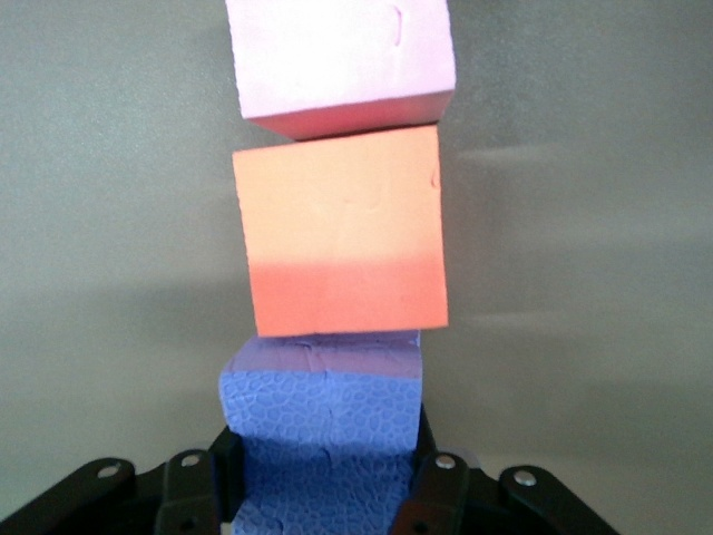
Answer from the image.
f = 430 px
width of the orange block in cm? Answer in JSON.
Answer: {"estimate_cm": 5.9}
